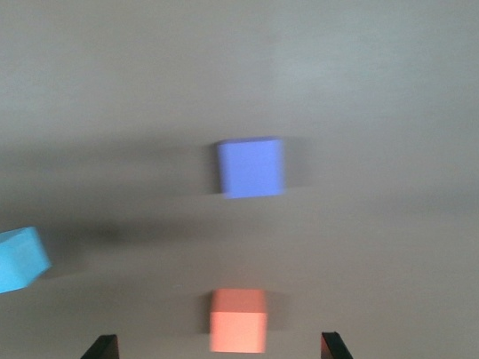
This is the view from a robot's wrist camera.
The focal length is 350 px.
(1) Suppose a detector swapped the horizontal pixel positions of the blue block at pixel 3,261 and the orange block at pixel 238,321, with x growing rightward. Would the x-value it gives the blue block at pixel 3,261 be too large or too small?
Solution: too large
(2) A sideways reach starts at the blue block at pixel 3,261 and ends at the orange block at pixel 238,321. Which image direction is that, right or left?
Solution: right
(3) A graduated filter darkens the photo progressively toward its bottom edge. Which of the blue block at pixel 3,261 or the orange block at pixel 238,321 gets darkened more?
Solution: the orange block
